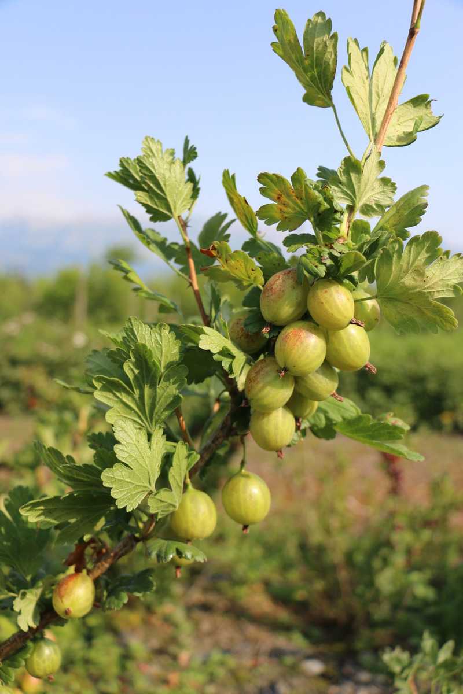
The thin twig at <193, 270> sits 13.9 inches from the camera.
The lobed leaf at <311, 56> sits 12.2 inches from the camera.
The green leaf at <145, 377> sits 12.3 inches from the camera.
